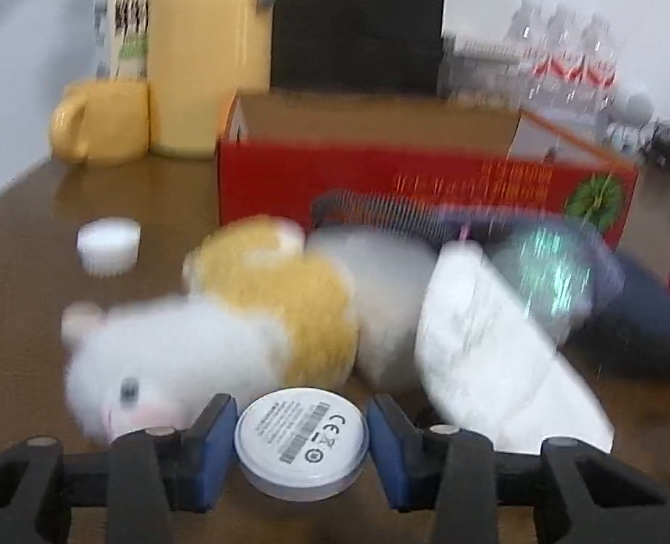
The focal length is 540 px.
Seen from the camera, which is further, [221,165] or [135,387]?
[221,165]

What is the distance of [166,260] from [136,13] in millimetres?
394

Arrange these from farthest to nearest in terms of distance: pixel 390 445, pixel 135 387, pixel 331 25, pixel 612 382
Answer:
pixel 331 25 > pixel 612 382 > pixel 135 387 > pixel 390 445

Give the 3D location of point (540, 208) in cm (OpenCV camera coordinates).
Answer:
(15.5, -4.7, 38.7)

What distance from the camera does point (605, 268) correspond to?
238 mm

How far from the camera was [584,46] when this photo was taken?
0.751 meters

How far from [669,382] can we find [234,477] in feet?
0.752

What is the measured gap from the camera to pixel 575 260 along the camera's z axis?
9.68 inches

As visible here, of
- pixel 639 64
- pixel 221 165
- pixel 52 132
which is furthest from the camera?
pixel 639 64

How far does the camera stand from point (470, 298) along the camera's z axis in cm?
21.3

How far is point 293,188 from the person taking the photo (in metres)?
0.356

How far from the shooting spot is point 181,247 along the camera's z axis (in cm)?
35.3

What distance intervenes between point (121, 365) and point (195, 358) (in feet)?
0.085

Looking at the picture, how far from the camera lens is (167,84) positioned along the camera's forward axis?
53.2 cm

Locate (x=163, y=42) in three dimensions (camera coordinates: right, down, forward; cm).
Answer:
(-17.7, -24.1, 51.4)

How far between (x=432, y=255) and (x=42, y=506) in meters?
0.234

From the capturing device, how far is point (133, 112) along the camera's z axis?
0.527m

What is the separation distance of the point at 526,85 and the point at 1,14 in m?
0.835

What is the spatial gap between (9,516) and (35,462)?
20 millimetres

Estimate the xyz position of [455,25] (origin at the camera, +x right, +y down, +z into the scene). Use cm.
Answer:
(18.7, -37.4, 75.7)

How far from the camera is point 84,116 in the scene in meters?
0.500

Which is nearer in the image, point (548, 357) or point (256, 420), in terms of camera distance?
point (256, 420)

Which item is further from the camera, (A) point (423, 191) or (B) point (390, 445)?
(A) point (423, 191)
